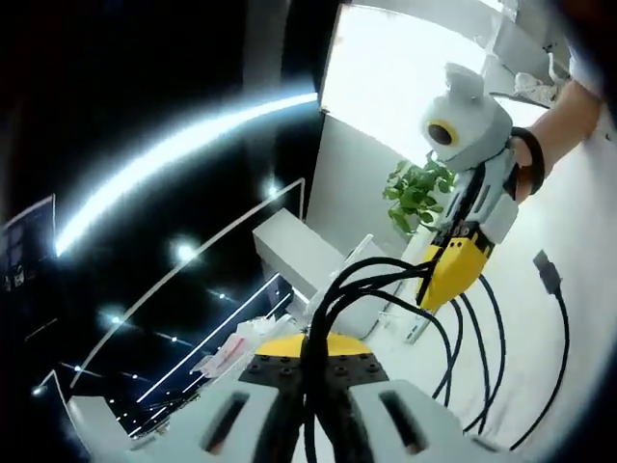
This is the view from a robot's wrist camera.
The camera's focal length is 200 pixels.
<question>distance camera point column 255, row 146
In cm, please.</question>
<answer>245.1cm</answer>
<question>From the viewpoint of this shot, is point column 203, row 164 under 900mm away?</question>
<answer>no</answer>
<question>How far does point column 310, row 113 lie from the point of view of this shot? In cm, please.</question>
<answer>271.5cm</answer>
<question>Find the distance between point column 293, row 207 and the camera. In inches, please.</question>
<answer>167.5in</answer>
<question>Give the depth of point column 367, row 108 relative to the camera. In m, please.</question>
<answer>2.242m</answer>
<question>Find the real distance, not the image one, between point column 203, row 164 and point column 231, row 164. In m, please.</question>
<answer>0.417m</answer>
